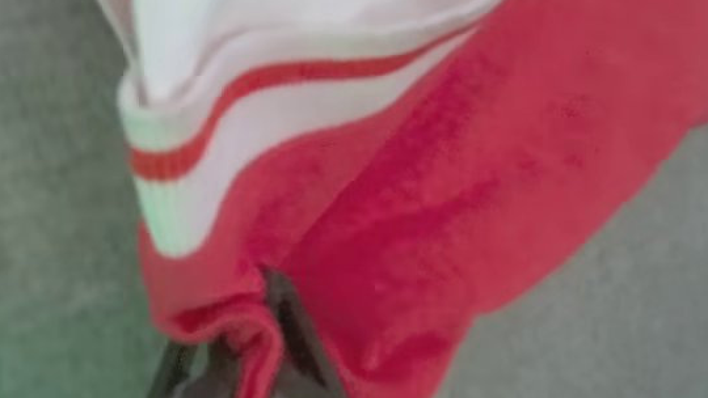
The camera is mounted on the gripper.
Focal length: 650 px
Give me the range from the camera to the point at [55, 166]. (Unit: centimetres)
10.6 cm.
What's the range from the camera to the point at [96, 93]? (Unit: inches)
The point at [96, 93] sits about 4.3 in away.
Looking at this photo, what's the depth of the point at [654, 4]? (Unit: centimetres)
Approximately 17.0 cm.
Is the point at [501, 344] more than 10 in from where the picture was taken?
no
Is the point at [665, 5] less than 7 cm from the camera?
no
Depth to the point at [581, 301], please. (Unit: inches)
Estimated at 6.7 in.
